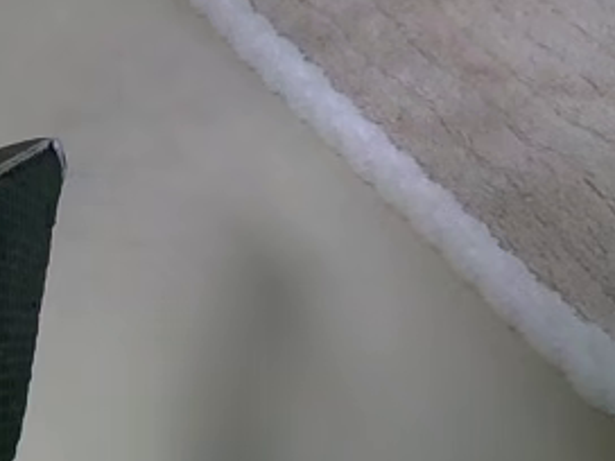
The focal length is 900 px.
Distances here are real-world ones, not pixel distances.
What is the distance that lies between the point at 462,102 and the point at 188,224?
0.06m

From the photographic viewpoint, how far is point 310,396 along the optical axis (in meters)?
0.15

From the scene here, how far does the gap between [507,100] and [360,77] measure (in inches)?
1.25

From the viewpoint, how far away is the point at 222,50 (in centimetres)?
19.6

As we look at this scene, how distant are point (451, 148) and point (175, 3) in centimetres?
7.4

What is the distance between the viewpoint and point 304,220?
0.17 meters

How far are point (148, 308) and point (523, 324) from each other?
0.214 feet

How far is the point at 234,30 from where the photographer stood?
20.0 centimetres

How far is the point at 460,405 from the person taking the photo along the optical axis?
15.0 centimetres

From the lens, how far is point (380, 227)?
170 mm

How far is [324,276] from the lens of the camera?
0.16m

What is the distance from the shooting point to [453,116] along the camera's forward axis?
18.7cm

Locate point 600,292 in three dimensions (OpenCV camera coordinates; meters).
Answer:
(0.052, 0.011, 0.163)

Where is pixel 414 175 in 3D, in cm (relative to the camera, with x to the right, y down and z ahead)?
(2.1, -1.1, 17.7)

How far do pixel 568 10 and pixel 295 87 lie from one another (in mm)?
72

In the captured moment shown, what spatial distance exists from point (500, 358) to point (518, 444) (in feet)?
0.05

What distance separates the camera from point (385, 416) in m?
0.15

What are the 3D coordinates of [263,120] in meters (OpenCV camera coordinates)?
(-0.009, -0.023, 0.185)
